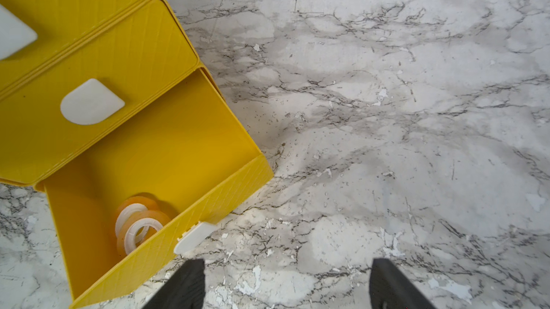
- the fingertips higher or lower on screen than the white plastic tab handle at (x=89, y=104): Lower
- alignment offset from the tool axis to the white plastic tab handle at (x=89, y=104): Left 15.2 cm; up 2.2 cm
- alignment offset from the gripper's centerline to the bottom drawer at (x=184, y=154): Left 11.6 cm; down 6.2 cm
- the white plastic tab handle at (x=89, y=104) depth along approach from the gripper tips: 12.0 cm
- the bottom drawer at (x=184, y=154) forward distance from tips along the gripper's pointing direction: 18.9 cm
